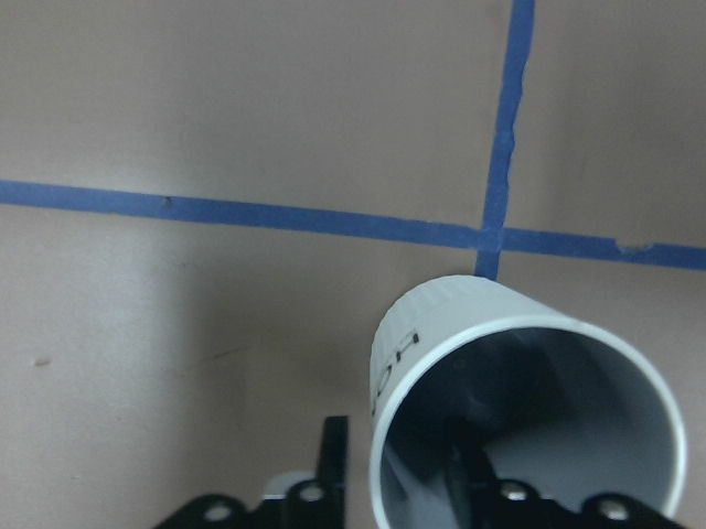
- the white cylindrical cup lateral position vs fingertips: right: 64 millimetres
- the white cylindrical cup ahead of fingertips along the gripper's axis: 18 millimetres
